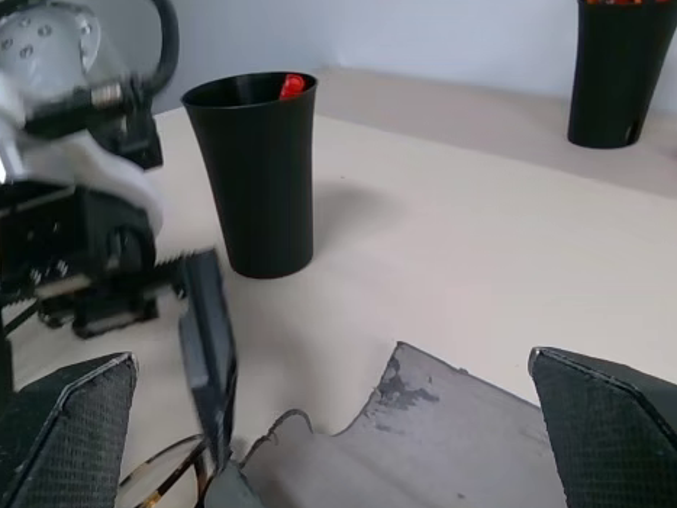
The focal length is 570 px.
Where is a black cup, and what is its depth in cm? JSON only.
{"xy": [251, 187], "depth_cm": 34.2}
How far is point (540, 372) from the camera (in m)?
0.099
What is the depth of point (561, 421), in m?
0.091
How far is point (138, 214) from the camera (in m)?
0.227
